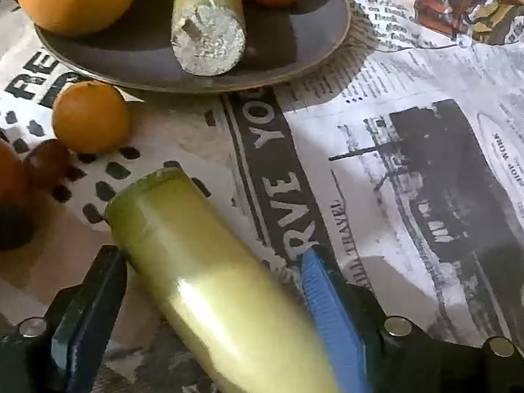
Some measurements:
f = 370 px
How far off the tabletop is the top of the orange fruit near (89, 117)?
approximately 2.4 cm

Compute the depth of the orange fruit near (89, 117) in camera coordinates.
approximately 14.7 cm

